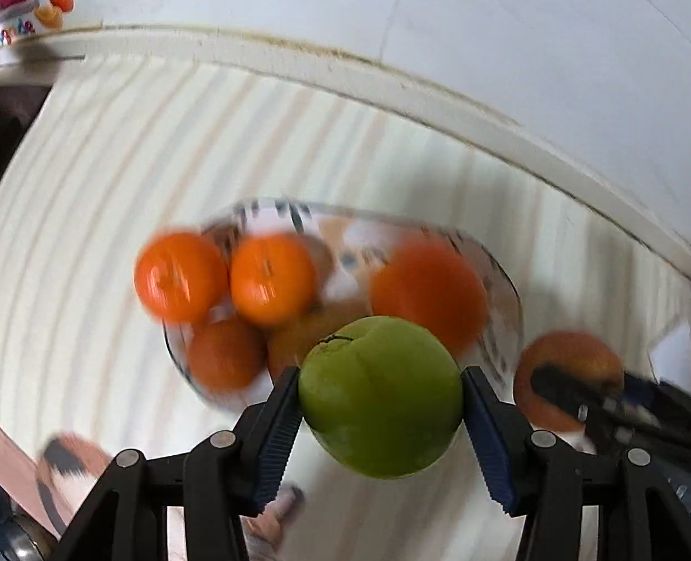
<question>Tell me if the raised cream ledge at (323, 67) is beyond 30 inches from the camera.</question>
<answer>nope</answer>
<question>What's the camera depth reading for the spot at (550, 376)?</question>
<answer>That's 6 inches.</answer>
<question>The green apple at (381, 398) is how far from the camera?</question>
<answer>It's roughly 3 inches from the lens.</answer>
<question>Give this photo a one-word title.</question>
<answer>Fruit</answer>
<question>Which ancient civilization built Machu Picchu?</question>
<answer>The Inca</answer>
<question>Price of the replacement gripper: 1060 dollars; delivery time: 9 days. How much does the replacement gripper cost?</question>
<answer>The replacement gripper costs 1060 dollars.</answer>
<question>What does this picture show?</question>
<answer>A black gripper holds a round green fruit above a patterned plate of orange and brownish fruits on a striped surface.</answer>
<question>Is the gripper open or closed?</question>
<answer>It is closed around a green fruit.</answer>
